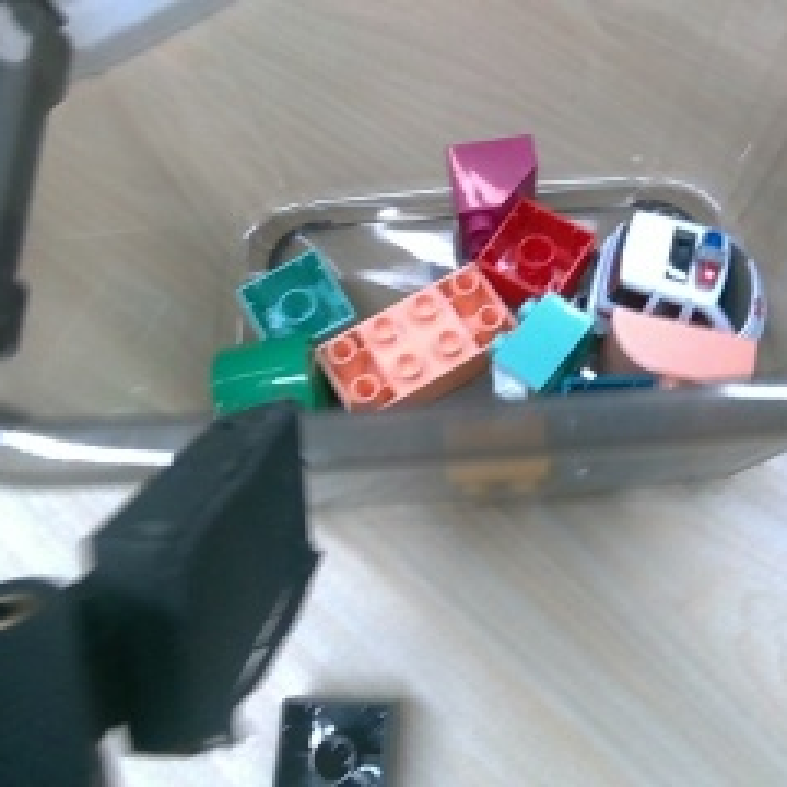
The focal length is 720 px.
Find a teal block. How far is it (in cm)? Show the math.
Pixel: (296, 303)
Edges: (252, 326), (340, 282)
Size in the image = √((340 - 252)² + (326 - 282)²) = 98 px
Physical size ≈ 3.4 cm
Depth = focal length × physical size / size in the image = 720 × 3.4 / 98 = 25.0 cm
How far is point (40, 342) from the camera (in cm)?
16.9
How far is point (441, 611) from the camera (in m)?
0.238
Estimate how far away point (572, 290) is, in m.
0.259
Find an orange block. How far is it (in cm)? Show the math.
Pixel: (411, 352)
Edges: (340, 394), (502, 302)
Size in the image = √((502 - 340)² + (394 - 302)²) = 186 px
Physical size ≈ 6.3 cm
Depth = focal length × physical size / size in the image = 720 × 6.3 / 186 = 24.4 cm
